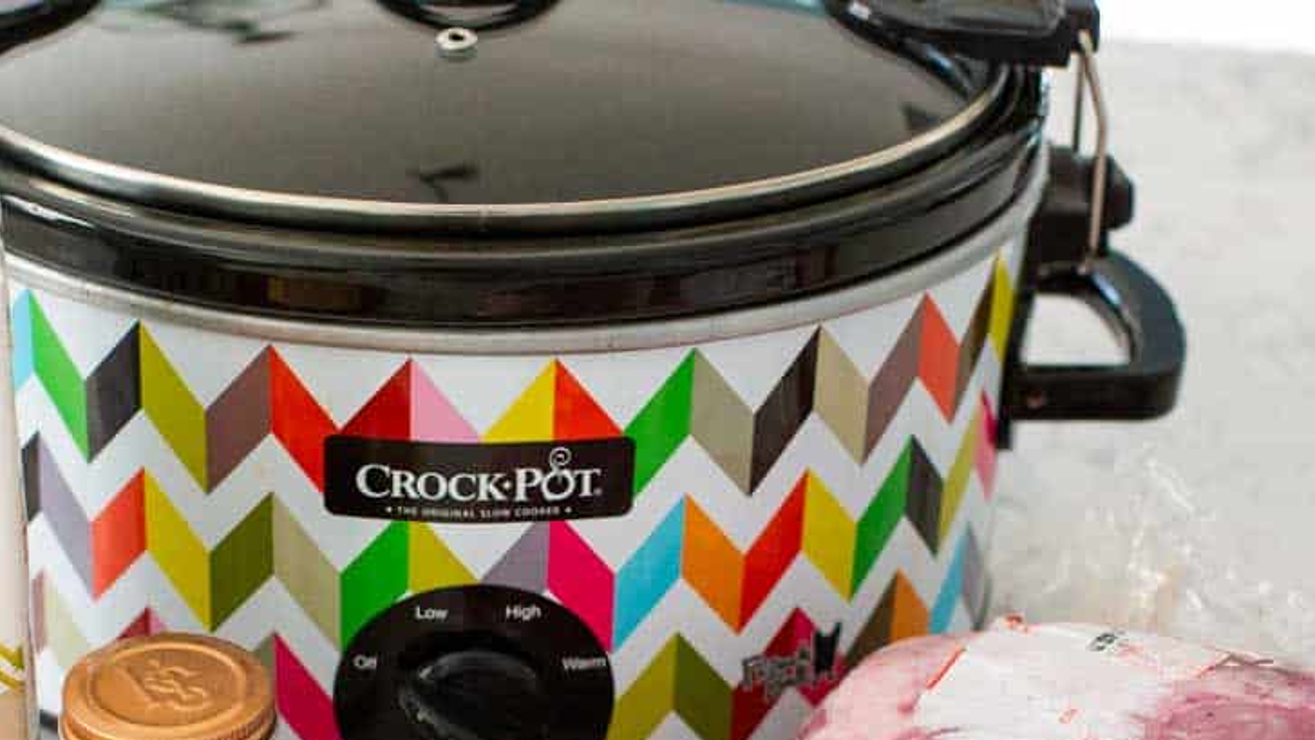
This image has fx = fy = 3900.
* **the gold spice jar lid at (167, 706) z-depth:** 870 mm
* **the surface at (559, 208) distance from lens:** 899 mm
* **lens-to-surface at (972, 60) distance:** 970 mm
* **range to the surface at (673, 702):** 972 mm
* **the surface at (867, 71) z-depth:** 956 mm
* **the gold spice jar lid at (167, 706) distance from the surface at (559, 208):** 147 mm
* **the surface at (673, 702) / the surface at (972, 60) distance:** 176 mm
